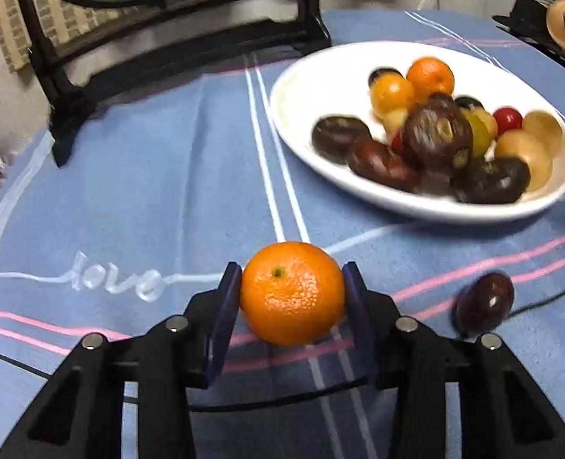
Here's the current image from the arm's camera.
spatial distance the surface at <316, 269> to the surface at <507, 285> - 8.8 centimeters
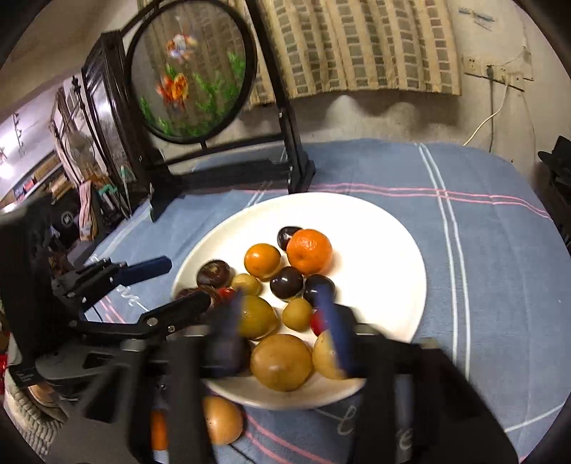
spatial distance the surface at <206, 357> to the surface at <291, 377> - 8.3 centimeters
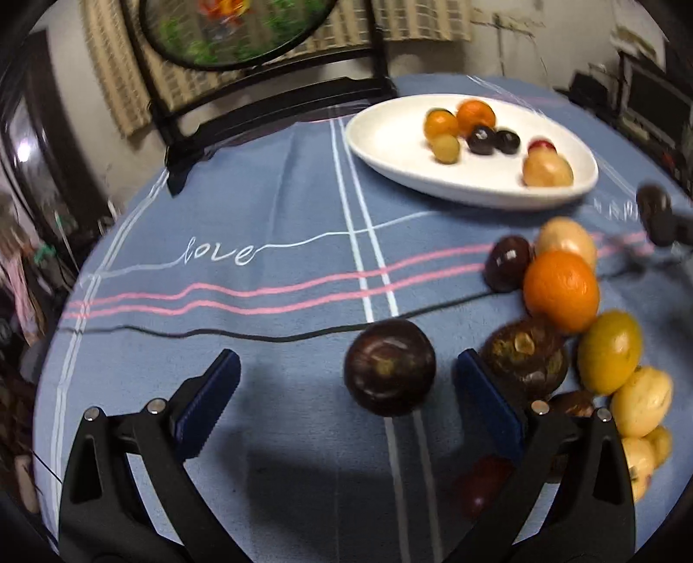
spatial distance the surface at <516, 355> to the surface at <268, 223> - 19.2 centimeters
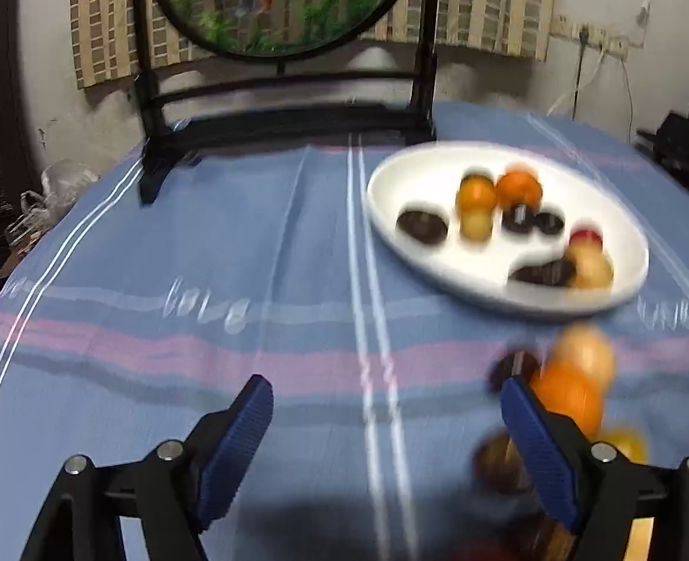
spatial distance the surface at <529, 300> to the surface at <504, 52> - 92.6 centimeters
